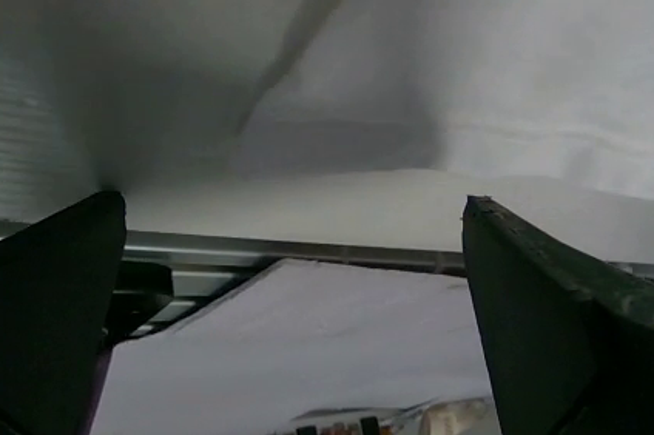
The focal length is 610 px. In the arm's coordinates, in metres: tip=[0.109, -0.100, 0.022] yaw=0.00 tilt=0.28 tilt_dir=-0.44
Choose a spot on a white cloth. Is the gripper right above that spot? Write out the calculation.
White cloth: at (579, 5)
Spot straight below the gripper: (282, 173)
Offset right in the picture: about 0.061 m
Offset up in the picture: about 0.050 m
Picture right, in the arm's axes = (cos(yaw), sin(yaw)) = (cos(0.00), sin(0.00)) = (1.000, 0.000)
Picture up, in the arm's axes = (-sin(yaw), cos(yaw)) = (0.000, 1.000)
Move = offset right * picture right + offset up * picture up = 0.061 * (1.000, 0.000) + 0.050 * (0.000, 1.000) = (0.061, 0.050) m
Goal = tip + move = (0.109, -0.100) + (0.061, 0.050) = (0.170, -0.050) m
Distance to move = sqrt(0.061^2 + 0.050^2) = 0.079 m
Lined up (within 0.02 m)? 0.079 >= 0.02, so no
